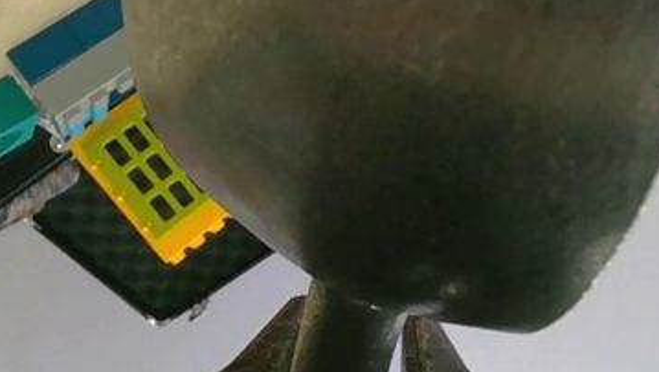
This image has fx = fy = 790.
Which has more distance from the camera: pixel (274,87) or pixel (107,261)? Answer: pixel (107,261)
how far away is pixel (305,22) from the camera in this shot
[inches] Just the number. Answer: 3.0
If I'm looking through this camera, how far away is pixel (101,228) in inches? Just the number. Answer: 33.8
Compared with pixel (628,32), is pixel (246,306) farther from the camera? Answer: yes
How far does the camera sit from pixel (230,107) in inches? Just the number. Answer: 3.4
